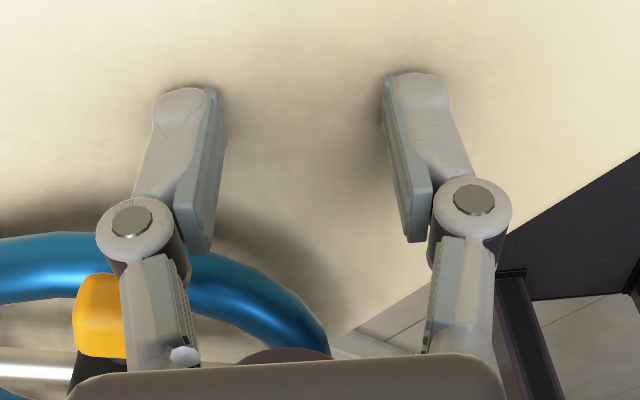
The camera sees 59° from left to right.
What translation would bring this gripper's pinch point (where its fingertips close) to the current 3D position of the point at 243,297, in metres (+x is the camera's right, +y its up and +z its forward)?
(-0.015, -0.036, 0.020)

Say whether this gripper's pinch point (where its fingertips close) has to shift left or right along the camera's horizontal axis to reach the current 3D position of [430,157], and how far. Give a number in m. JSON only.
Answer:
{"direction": "right", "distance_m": 0.023}

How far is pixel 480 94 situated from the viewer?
0.417 feet

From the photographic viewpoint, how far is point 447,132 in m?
0.107

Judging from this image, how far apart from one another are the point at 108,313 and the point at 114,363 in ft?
0.178

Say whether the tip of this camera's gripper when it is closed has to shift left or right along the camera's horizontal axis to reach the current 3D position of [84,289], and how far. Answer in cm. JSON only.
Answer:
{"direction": "left", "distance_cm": 4.5}

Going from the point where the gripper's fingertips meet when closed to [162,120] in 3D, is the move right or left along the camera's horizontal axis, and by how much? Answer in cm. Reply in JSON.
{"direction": "left", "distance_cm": 2.8}

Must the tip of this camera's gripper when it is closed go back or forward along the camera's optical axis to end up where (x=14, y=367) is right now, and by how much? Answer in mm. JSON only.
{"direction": "forward", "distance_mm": 45}

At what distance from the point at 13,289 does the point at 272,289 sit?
0.059m

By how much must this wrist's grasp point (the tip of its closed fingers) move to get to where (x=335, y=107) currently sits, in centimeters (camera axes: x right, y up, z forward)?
(0.7, 0.8, 0.8)

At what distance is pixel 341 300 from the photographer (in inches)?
7.35

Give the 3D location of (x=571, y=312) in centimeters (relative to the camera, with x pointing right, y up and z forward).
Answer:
(86.8, -38.8, 197.2)

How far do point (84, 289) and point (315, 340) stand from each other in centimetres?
6.6

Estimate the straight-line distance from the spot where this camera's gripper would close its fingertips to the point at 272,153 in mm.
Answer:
19

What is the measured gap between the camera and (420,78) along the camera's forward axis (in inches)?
4.62

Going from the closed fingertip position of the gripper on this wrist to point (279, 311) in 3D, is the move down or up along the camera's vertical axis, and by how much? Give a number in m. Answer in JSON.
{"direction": "down", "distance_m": 0.041}

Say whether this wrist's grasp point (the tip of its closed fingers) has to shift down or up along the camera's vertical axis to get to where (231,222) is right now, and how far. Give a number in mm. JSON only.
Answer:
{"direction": "down", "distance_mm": 19}

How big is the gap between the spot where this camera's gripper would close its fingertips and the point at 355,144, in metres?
0.021

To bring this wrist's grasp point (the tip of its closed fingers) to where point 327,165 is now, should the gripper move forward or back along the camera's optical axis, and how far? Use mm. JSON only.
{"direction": "forward", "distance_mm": 21}

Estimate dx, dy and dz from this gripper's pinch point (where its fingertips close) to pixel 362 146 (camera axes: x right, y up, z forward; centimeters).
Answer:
(1.4, 0.0, 1.7)
